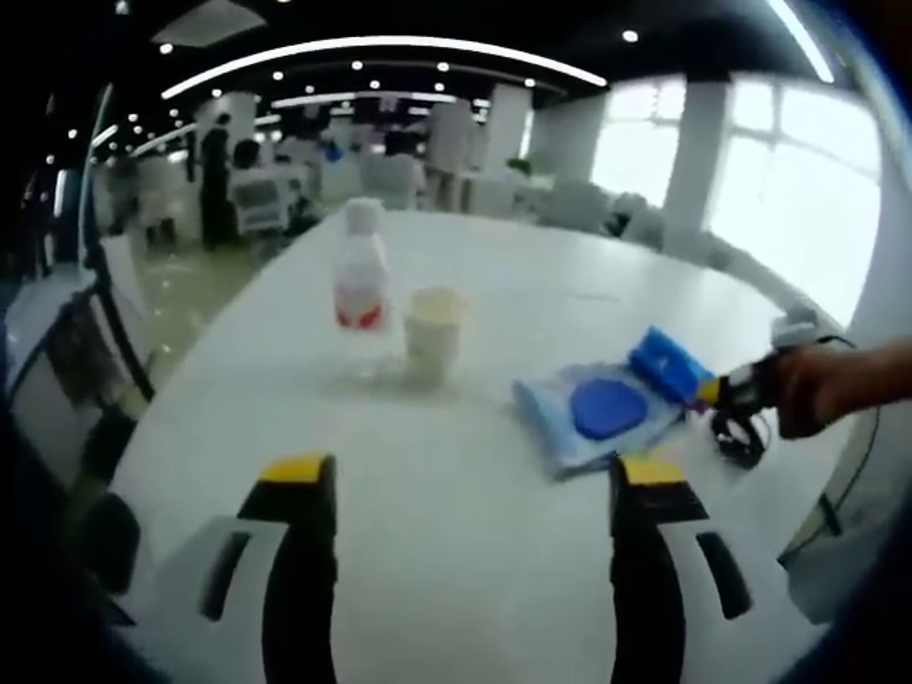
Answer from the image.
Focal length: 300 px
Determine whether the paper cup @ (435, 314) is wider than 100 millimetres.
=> no
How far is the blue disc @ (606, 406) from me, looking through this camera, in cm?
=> 29.5 centimetres
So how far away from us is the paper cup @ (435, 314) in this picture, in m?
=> 0.283 metres
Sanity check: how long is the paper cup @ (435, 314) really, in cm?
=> 10.2 centimetres
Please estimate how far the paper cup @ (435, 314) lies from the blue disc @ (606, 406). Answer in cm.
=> 20.4 centimetres
